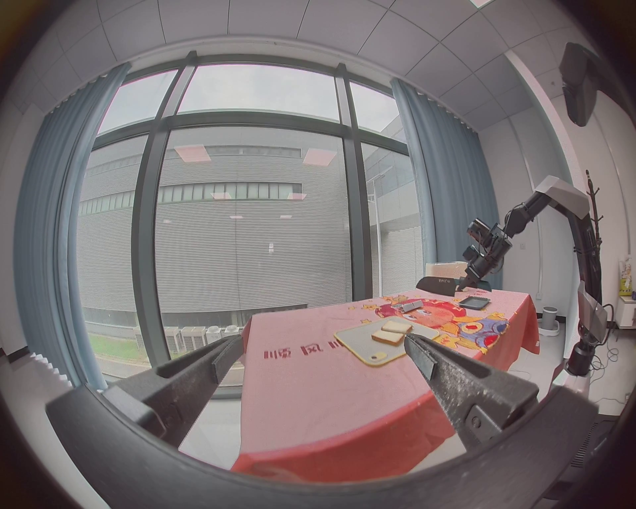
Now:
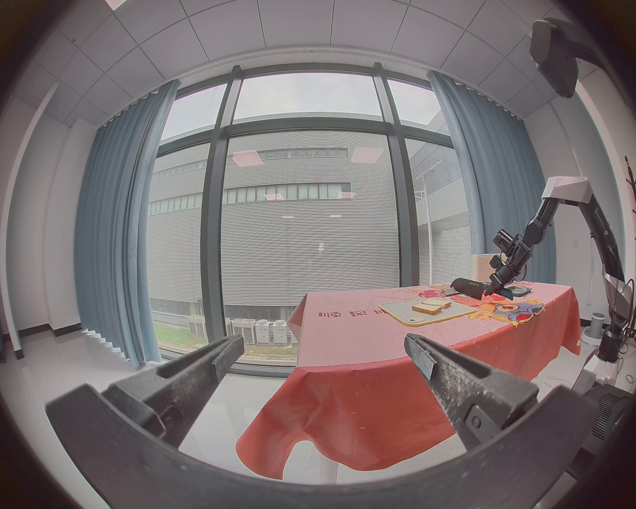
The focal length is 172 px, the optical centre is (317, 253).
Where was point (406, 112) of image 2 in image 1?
[362, 117]
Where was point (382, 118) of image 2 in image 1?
[339, 121]
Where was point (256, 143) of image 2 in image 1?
[203, 137]
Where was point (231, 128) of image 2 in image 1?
[174, 119]
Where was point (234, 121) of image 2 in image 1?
[178, 112]
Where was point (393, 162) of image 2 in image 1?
[347, 167]
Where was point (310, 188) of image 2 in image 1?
[261, 187]
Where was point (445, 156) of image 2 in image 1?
[396, 162]
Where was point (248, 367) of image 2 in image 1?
hidden
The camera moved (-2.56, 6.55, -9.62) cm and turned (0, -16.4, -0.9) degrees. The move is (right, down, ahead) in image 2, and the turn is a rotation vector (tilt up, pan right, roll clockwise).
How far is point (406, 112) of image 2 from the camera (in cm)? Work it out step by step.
In image 1: (362, 117)
Lens distortion: too large to triangulate
Estimated depth ≈ 123.6 cm
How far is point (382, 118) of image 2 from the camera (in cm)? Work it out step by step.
In image 1: (339, 121)
Lens distortion: too large to triangulate
Estimated depth ≈ 127.1 cm
